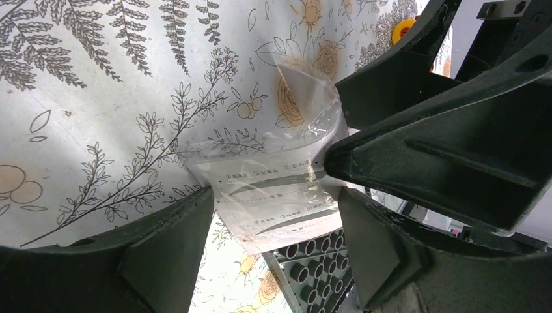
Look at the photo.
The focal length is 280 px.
Prompt: Looking at this photo, is the surface at 433,239 or the surface at 131,199 farther from where the picture was taken?
Response: That's the surface at 131,199.

Prompt: Which one is more distant from the lens: the surface at 400,91 or the surface at 10,162?
Response: That's the surface at 400,91.

Prompt: Depth check: which is nearer the camera, the surface at 73,103 or the surface at 139,199?
Response: That's the surface at 73,103.

Prompt: distance camera the surface at 286,30
Roughly is fine.
Response: Looks like 17 centimetres.

